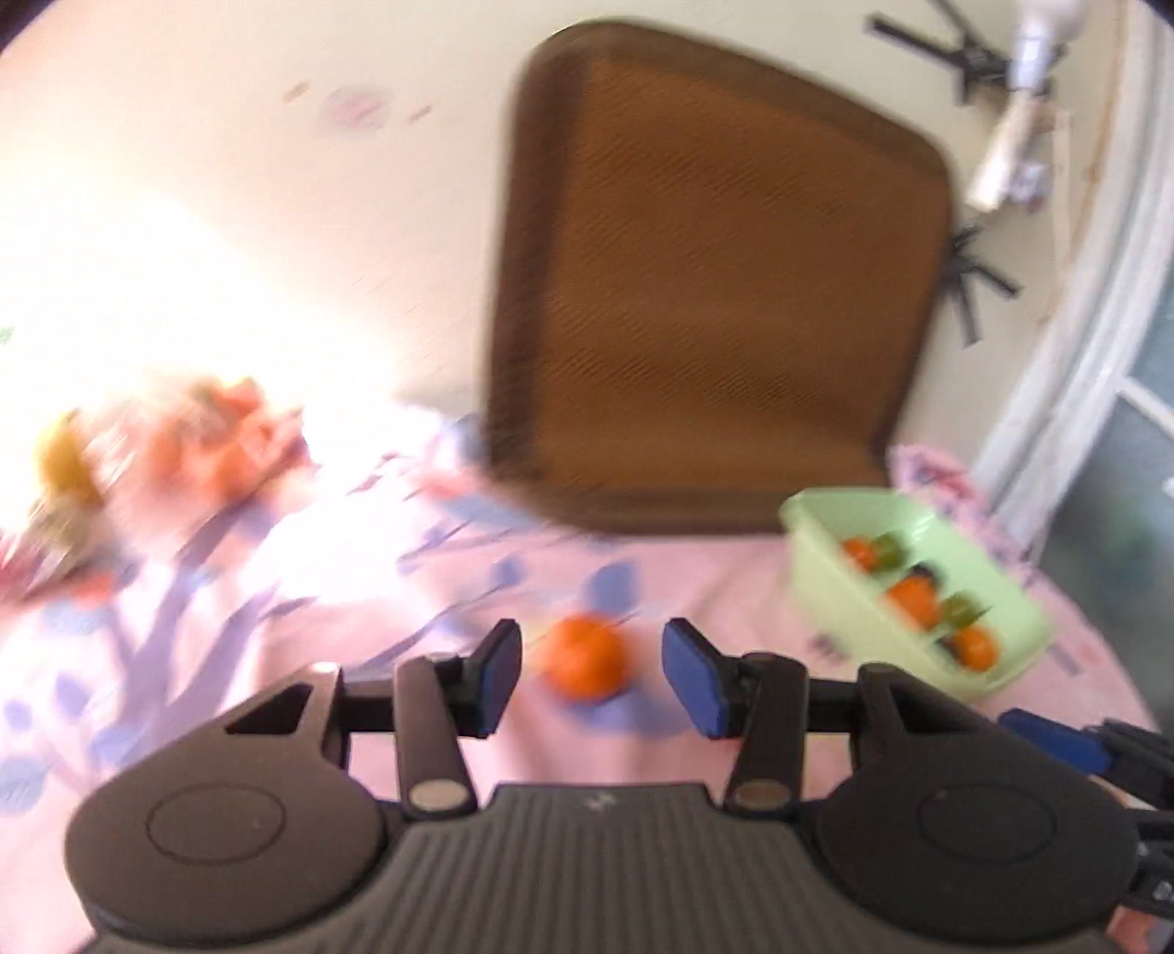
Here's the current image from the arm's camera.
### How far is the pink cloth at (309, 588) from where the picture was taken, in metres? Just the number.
0.22

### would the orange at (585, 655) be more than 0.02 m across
Yep

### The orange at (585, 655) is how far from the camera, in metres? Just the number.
0.21

